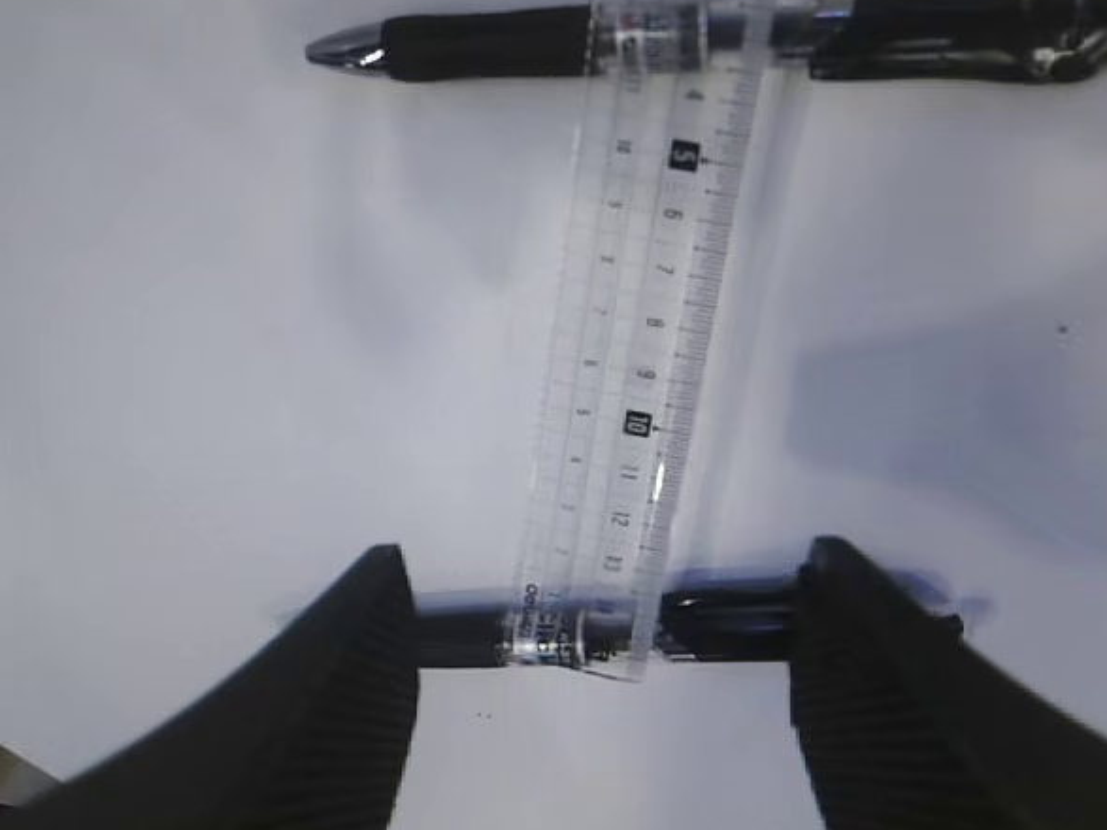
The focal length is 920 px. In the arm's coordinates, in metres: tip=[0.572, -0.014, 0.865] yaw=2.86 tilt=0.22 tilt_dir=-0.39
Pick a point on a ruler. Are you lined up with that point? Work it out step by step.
Ruler: pixel (644, 334)
Spot straight below the gripper: (661, 379)
Error right in the image ≈ -0.003 m
Error up in the image ≈ 0.008 m
Image right, in the arm's axes = (cos(yaw), sin(yaw)) = (cos(2.86), sin(2.86)) = (-0.961, 0.278)
Image up, in the arm's axes = (-sin(yaw), cos(yaw)) = (-0.278, -0.961)
Move = error right × image right + error up × image up = -0.003 × (-0.961, 0.278) + 0.008 × (-0.278, -0.961) = (0.001, -0.009) m
Goal = tip + move = (0.572, -0.014) + (0.001, -0.009) = (0.573, -0.023) m
Distance to move = √(0.001² + (-0.009)²) = 0.009 m
Lined up (within 0.02 m)? 0.009 < 0.02, so yes
